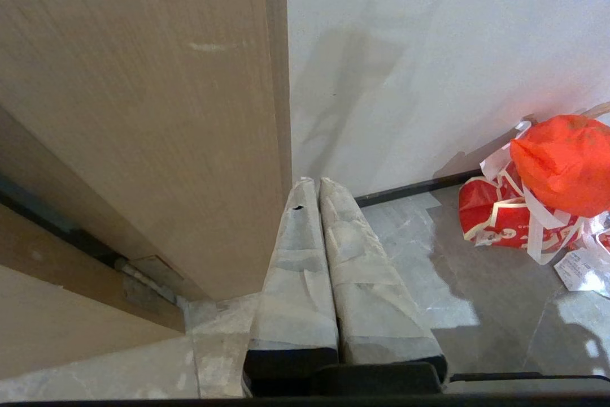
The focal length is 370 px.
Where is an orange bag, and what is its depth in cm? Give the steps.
Pixel: (569, 156)
Edge pixels: (567, 114), (594, 216)
Apparent size = sqrt((594 - 567)**2 + (216 - 114)**2) = 106 px
True size ~ 19.5 cm
Depth = focal length * true size / apparent size = 370 * 19.5 / 106 = 68.1 cm
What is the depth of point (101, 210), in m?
0.388
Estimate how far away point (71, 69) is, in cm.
22.4
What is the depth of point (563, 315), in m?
0.814
